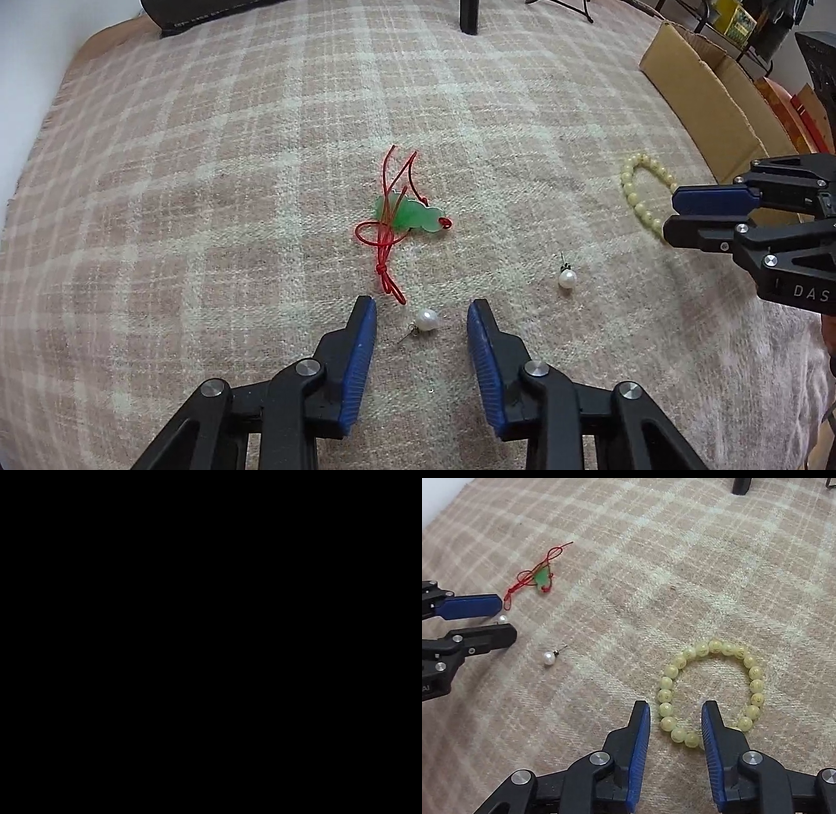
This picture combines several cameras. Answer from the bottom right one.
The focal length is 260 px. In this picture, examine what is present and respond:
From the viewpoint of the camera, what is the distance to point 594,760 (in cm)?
7.8

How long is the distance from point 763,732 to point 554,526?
9.38 inches

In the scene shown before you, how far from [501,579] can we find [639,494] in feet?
0.487

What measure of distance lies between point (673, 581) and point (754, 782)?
0.134 meters

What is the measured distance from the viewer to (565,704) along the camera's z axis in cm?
15.4

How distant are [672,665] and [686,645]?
1.5 cm

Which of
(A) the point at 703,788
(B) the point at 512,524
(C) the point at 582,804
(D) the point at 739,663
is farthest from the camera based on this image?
(B) the point at 512,524

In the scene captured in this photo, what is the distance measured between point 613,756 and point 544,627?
12.5cm

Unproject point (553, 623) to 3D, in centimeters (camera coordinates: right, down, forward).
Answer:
(-5.4, -1.6, 18.1)

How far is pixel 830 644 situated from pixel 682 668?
0.094m

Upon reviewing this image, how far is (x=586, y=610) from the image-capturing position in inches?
6.97

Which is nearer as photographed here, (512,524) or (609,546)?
(609,546)

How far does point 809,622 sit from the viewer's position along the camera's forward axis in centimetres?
13.3

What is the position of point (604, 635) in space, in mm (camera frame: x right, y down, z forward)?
(-16, -6, 166)

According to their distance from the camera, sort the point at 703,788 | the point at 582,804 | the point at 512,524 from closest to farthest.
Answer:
1. the point at 582,804
2. the point at 703,788
3. the point at 512,524

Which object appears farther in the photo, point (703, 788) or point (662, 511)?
point (662, 511)

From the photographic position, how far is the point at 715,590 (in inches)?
6.24

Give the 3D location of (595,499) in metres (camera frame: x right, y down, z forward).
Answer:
(-0.038, -0.142, 0.228)

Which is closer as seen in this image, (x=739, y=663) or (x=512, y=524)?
(x=739, y=663)

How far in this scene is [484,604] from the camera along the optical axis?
19.2cm

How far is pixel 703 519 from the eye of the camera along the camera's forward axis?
18.5 cm

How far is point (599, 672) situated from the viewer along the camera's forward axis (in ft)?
0.515

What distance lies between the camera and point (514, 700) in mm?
165
